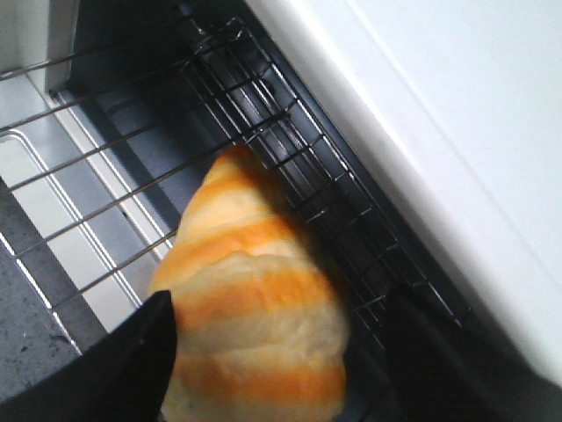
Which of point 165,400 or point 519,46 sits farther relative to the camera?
point 519,46

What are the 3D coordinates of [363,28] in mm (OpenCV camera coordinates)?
(17, -37, 91)

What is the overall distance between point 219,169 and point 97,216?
0.08 m

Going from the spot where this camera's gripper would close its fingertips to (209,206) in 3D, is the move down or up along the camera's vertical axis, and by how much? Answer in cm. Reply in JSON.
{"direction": "up", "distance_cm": 3.0}

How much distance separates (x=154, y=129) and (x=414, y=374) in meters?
0.20

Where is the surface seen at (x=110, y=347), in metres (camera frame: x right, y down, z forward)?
(-0.034, 0.028, 0.085)

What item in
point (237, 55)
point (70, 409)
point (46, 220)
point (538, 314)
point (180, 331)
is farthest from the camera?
point (237, 55)

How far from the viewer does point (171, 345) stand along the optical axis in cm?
10.5

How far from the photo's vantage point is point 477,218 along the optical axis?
0.09 m

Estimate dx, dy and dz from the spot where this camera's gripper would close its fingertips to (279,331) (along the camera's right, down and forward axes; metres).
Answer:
(-0.002, 0.008, 0.016)

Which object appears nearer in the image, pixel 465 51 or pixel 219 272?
pixel 465 51

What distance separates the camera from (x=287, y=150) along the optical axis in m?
0.28

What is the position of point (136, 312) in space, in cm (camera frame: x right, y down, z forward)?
(-3.3, 2.5, 9.7)

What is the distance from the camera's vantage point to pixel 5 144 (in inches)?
7.95

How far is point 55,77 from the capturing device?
0.21 m

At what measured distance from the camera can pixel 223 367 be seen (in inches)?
5.11

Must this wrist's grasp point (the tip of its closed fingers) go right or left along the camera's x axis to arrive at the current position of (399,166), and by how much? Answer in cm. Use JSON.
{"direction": "right", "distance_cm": 2.2}

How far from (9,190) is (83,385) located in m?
0.15

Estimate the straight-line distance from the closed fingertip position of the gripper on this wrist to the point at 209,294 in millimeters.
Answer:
29

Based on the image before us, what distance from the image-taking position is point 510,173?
0.318 feet

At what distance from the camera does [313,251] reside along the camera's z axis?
6.16 inches

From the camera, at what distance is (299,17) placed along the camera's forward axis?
0.285 feet

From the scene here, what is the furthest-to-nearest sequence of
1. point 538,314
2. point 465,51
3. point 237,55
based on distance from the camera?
point 237,55 > point 465,51 > point 538,314

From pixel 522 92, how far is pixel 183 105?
20.0 cm

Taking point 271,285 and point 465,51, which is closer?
point 465,51

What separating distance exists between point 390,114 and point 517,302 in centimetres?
4.4

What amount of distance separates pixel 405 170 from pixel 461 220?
1.5 cm
